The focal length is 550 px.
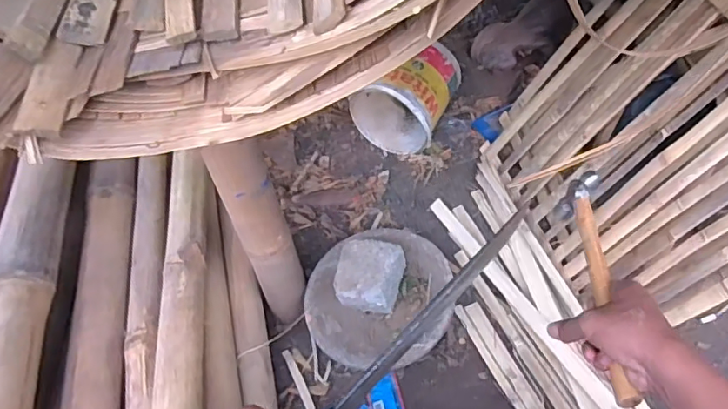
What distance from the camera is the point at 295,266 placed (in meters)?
0.896

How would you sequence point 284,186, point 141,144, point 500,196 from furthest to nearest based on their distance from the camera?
1. point 284,186
2. point 500,196
3. point 141,144

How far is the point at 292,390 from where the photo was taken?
0.923 meters

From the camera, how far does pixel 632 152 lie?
0.827 m

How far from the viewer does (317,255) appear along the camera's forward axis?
1.063 m

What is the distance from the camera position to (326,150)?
119.8 centimetres

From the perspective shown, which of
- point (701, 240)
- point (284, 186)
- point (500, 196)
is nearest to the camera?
point (701, 240)

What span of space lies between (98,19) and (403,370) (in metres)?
0.683

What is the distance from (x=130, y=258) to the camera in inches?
36.24

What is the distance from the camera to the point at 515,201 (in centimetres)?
101.2

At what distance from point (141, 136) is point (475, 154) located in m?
0.833

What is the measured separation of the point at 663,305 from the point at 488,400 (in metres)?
0.307

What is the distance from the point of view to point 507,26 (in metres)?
1.184

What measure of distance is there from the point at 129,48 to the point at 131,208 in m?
0.625

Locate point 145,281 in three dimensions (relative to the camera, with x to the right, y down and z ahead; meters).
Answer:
(-0.336, 0.118, 0.901)

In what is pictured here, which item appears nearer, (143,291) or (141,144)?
(141,144)

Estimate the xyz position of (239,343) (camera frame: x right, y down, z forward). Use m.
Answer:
(-0.193, 0.219, 0.909)

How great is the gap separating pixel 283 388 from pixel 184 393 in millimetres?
207

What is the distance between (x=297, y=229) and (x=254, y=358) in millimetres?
278

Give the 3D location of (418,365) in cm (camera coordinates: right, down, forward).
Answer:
(9.3, 26.0, 90.3)

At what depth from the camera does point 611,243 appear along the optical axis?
842 mm

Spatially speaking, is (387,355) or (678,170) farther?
(678,170)

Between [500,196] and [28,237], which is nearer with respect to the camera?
[28,237]
